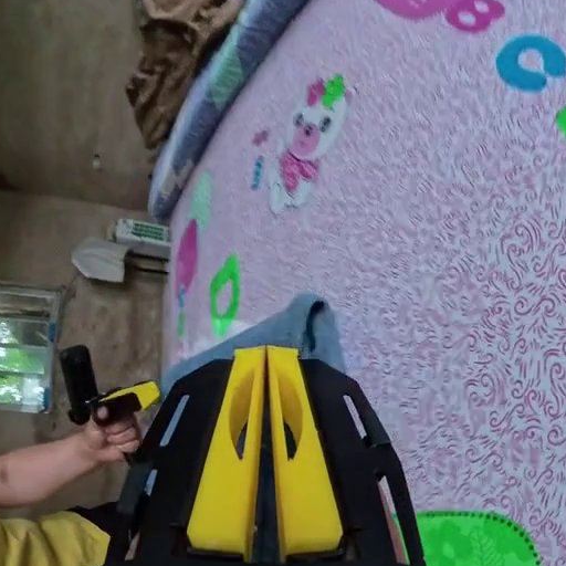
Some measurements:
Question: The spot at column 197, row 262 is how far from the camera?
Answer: 0.471 m.

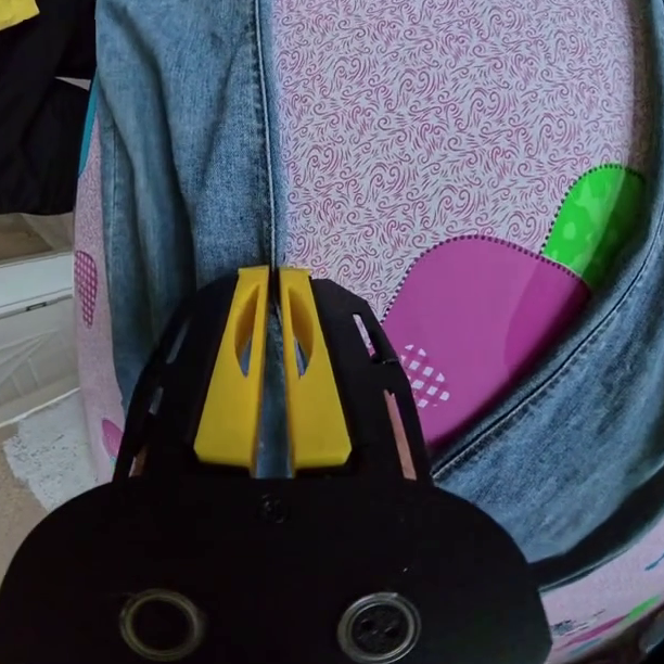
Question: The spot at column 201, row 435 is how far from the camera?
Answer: 0.064 m.

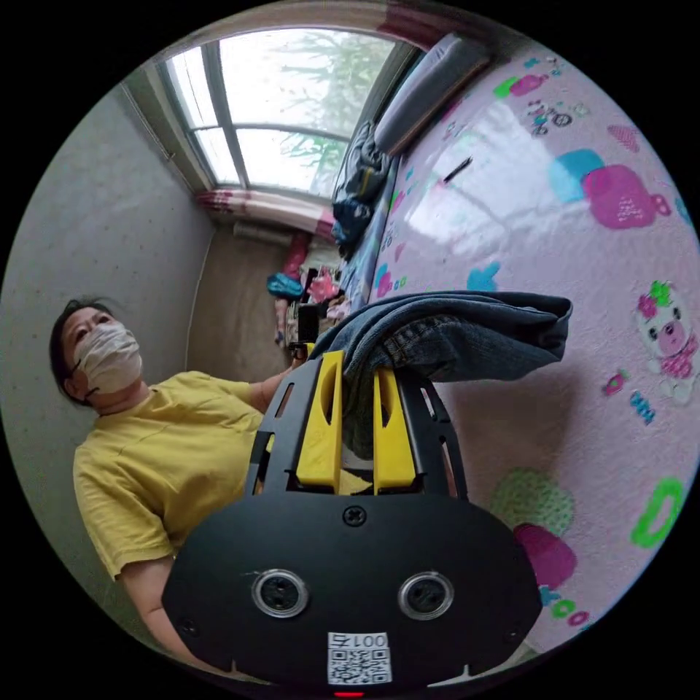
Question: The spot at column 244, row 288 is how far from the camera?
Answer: 3.294 m.

